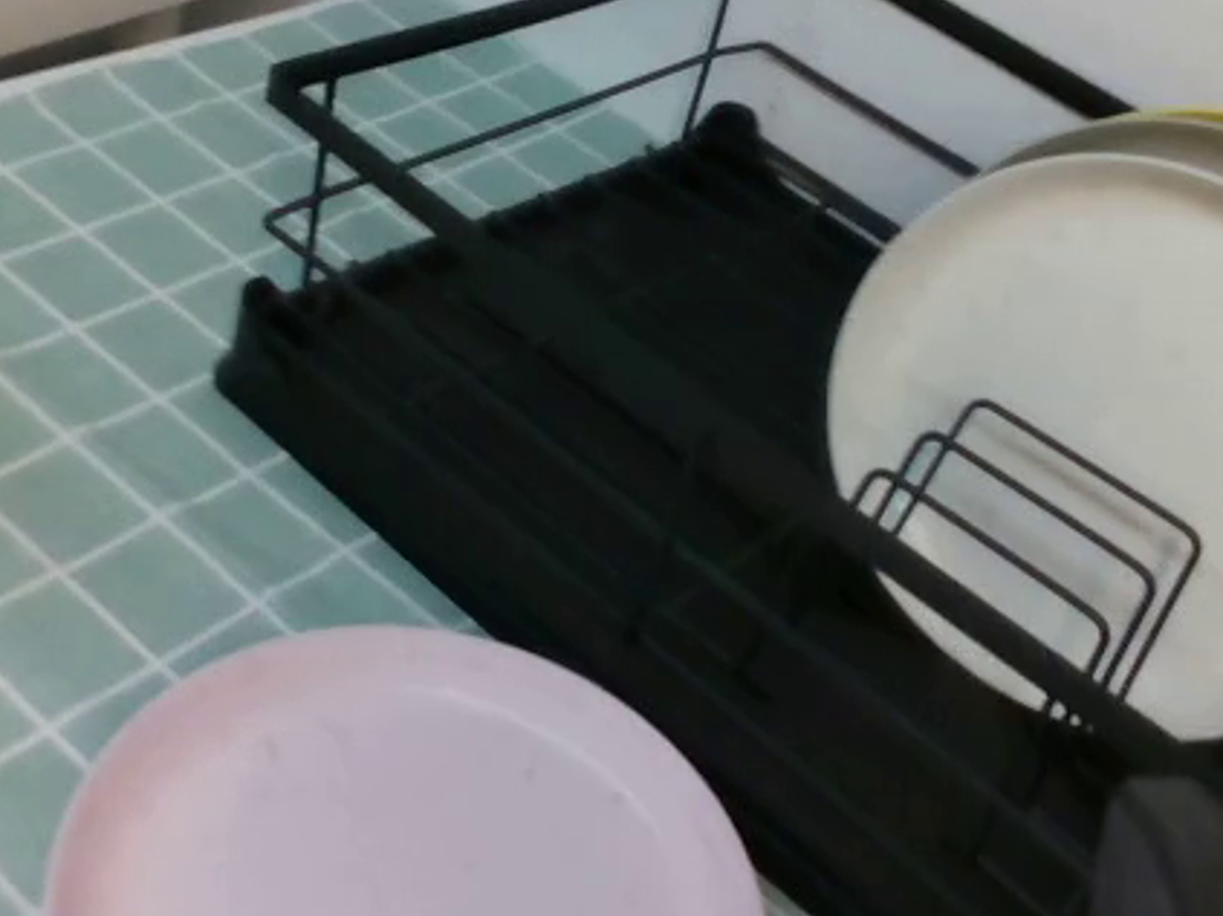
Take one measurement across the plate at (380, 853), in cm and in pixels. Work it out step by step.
Actual span ≈ 18.7 cm
Edge pixels: (53, 859), (744, 859)
Span in pixels = 744 - 53 = 691 px
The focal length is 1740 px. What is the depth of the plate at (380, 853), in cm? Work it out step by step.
Distance from the camera = focal length × actual span / span in pixels = 1740 × 18.7 / 691 = 47.1 cm
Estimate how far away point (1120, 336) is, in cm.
51.8
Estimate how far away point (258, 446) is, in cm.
59.8
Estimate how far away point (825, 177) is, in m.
0.818
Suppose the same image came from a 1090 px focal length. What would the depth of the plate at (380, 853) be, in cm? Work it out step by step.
Distance from the camera = focal length × actual span / span in pixels = 1090 × 18.7 / 691 = 29.5 cm
